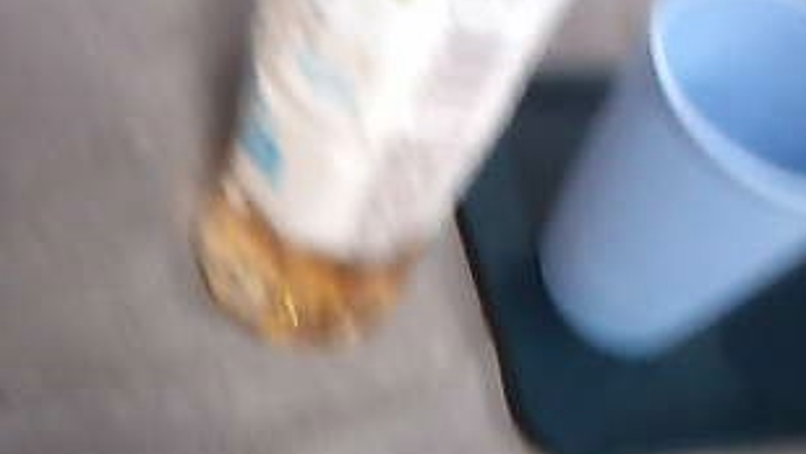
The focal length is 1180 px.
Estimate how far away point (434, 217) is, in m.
0.334
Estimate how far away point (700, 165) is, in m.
0.312
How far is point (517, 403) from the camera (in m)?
0.389
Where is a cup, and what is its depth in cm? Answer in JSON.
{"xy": [755, 129], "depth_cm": 38.2}
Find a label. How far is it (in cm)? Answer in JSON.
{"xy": [408, 11], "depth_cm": 25.1}
